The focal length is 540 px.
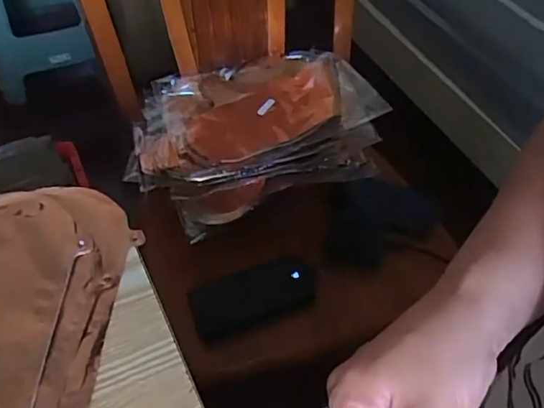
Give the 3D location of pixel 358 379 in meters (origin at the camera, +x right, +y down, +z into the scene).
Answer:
(0.042, 0.086, 0.263)

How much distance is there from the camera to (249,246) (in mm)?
750

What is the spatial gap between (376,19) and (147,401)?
1312mm

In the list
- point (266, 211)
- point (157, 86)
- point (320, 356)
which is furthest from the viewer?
point (157, 86)

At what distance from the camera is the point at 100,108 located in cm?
189.4

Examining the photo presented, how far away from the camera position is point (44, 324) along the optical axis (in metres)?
0.336

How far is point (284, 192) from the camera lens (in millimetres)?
731

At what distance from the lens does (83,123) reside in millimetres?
1941

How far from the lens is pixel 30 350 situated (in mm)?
324

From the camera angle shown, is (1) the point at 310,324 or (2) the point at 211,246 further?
(2) the point at 211,246

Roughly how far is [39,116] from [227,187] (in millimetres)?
1410

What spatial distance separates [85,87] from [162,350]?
1681 millimetres

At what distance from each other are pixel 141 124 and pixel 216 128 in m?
0.140

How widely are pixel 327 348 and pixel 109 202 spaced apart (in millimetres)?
369

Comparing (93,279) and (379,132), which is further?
(379,132)

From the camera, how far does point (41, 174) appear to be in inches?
30.91

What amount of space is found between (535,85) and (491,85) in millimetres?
95

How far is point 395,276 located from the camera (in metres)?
0.718

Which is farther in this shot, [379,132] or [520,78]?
[520,78]

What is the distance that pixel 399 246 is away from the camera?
800 mm

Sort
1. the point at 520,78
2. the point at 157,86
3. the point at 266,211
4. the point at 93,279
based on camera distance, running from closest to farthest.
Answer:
the point at 93,279 → the point at 266,211 → the point at 157,86 → the point at 520,78

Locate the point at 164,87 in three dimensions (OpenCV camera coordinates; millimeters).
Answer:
(-166, -181, 849)

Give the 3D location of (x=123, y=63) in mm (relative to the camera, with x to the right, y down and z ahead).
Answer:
(-214, -203, 795)
